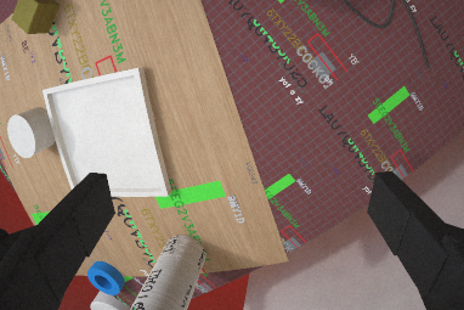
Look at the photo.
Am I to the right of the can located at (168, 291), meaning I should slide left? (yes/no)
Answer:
yes
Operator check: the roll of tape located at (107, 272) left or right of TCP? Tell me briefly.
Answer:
The roll of tape lies to the gripper's left.
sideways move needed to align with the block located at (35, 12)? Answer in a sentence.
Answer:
The horizontal offset in the image from the tool tip to the block located at (35, 12) is 22.5 centimetres to the left.
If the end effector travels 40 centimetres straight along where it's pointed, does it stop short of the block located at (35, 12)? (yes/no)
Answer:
no
